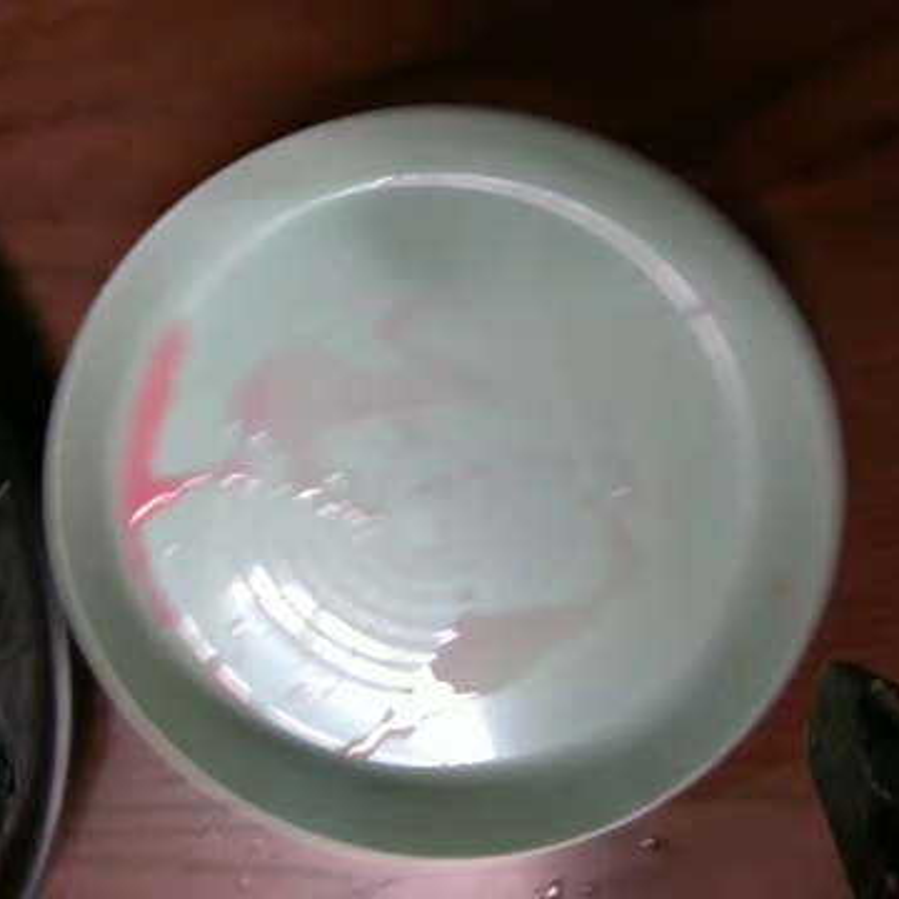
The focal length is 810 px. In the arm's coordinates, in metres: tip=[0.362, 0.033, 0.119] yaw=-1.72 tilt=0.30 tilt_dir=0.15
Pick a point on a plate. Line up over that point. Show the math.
Plate: pixel (445, 465)
Where the gripper would land: (428, 510)
Error right in the picture ≈ 0.004 m
Error up in the picture ≈ 0.013 m
Picture right, in the arm's axes = (cos(yaw), sin(yaw)) = (cos(-1.72), sin(-1.72)) = (-0.149, -0.989)
Picture up, in the arm's axes = (-sin(yaw), cos(yaw)) = (0.989, -0.149)
Move = error right × picture right + error up × picture up = 0.004 × (-0.149, -0.989) + 0.013 × (0.989, -0.149) = (0.012, -0.006) m
Goal = tip + move = (0.362, 0.033) + (0.012, -0.006) = (0.374, 0.027) m
Length of the move = √(0.012² + (-0.006)²) = 0.013 m
Lined up before the move (within 0.02 m)? 0.013 < 0.02, so yes
